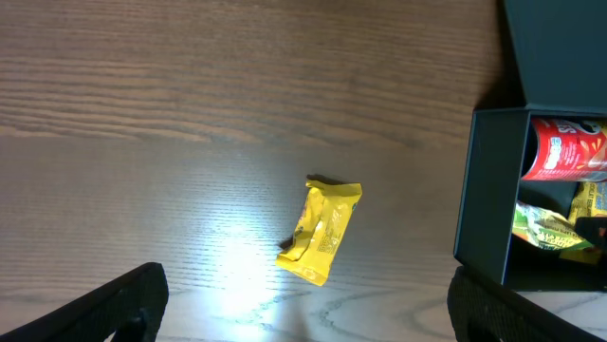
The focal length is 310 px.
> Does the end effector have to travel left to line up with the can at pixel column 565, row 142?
no
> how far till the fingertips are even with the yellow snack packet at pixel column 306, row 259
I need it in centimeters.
19 centimeters
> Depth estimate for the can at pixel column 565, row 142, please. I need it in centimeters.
29 centimeters
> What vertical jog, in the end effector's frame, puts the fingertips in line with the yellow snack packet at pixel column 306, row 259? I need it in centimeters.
down: 16 centimeters
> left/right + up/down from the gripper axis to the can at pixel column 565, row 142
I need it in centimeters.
right: 25 centimeters, down: 3 centimeters
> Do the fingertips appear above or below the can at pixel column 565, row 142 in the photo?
below
